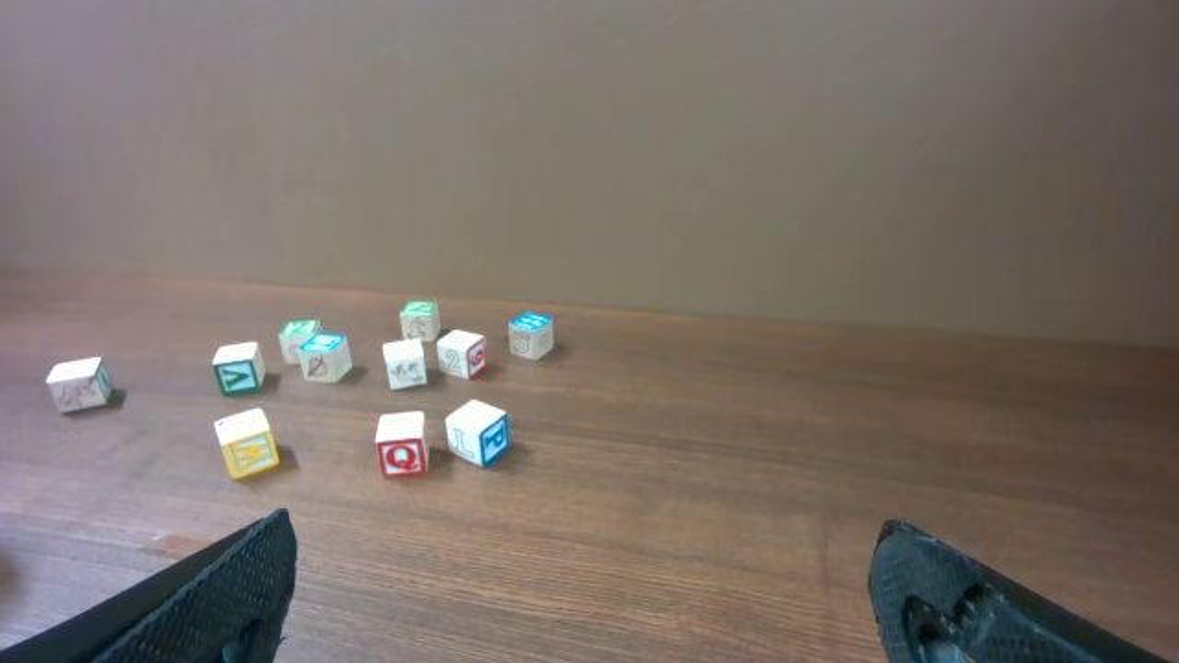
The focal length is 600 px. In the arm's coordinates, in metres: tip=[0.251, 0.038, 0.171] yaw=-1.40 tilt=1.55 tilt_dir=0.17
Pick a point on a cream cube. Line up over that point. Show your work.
Cream cube: at (461, 347)
Spot straight below the gripper: below the image
Gap right in the image ≈ -0.100 m
Gap up in the image ≈ 0.364 m
Image right, in the arm's axes = (cos(yaw), sin(yaw)) = (cos(-1.40), sin(-1.40)) = (0.170, -0.985)
Image up, in the arm's axes = (-sin(yaw), cos(yaw)) = (0.985, 0.170)
Move = gap right × image right + gap up × image up = -0.100 × (0.170, -0.985) + 0.364 × (0.985, 0.170) = (0.342, 0.160) m
Goal = tip + move = (0.251, 0.038) + (0.342, 0.160) = (0.593, 0.198) m
Distance to move = √(0.342² + 0.160²) = 0.378 m
Lined up before the move (within 0.02 m)? 0.378 ≥ 0.02, so no
